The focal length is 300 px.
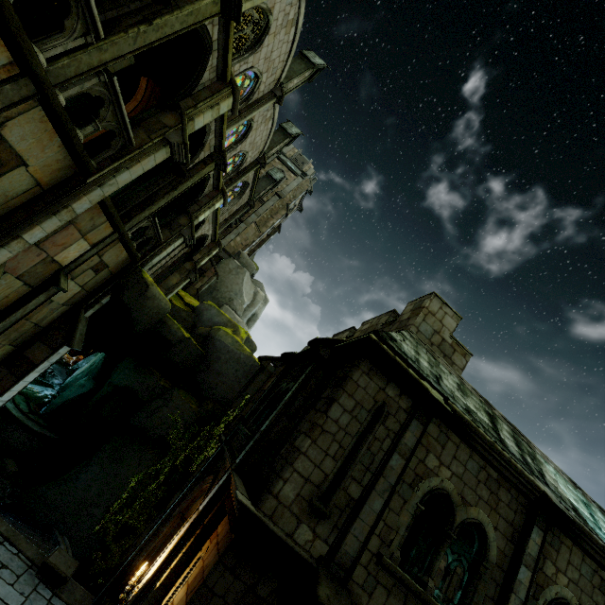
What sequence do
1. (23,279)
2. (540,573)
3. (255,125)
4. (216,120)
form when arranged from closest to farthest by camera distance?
1. (540,573)
2. (23,279)
3. (216,120)
4. (255,125)

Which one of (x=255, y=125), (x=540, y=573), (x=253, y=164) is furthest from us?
(x=253, y=164)

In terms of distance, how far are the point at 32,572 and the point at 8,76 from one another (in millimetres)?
12337

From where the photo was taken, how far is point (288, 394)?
8664 mm

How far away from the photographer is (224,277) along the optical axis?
94.8ft

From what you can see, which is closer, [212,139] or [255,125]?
[212,139]

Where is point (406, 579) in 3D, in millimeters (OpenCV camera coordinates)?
(2010, 5338, 5820)

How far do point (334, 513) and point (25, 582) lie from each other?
9.03m

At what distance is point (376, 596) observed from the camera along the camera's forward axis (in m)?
5.77

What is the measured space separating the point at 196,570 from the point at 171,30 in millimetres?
11784

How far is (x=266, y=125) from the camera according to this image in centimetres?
2139

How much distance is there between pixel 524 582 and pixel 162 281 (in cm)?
2028

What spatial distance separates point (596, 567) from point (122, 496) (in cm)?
1635

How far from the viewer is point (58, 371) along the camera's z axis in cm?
2519

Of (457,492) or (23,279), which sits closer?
(457,492)

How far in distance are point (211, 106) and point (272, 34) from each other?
874 cm

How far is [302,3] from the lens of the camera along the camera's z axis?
589 inches

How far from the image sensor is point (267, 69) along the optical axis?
16.8 meters

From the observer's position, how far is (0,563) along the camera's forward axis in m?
8.10

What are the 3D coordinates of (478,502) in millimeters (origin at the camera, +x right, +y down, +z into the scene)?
(4018, 4557, 6895)

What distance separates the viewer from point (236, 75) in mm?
15062

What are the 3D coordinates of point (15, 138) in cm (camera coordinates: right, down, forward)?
(-585, -335, 617)

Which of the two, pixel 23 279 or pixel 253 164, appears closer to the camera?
pixel 23 279
